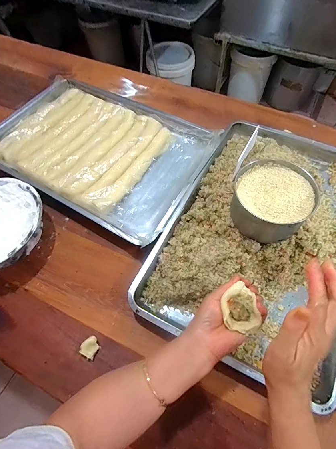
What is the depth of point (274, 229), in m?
0.402
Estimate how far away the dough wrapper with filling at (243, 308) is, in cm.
34.8
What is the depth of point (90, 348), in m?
0.437
